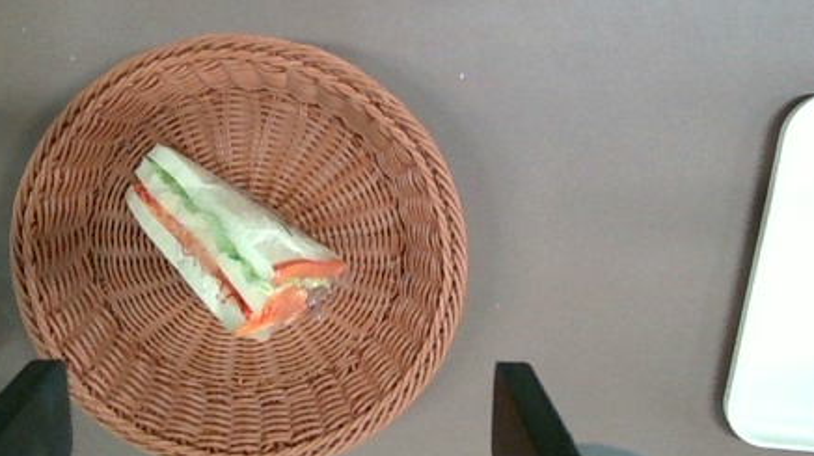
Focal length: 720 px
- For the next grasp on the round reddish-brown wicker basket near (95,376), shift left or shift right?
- Pretty sure it's left.
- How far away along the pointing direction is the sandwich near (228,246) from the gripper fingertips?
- Approximately 24.7 centimetres.
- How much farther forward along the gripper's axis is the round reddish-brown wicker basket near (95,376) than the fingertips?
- 30.4 centimetres or so.
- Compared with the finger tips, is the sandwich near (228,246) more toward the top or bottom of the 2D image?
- The sandwich near (228,246) is nearer the top of the 2D image than the finger tips.
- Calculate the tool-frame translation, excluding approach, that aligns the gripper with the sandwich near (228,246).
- In the end effector's frame, pointing the fingers straight at the sandwich near (228,246) calls for a shift of 5.1 centimetres to the left and 4.9 centimetres down.
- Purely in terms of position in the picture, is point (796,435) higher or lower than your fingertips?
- In the picture, point (796,435) appears lower than the fingertips.
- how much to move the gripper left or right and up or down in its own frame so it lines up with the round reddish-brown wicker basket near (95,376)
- You'd move 15.2 centimetres to the left and 16.0 centimetres down.
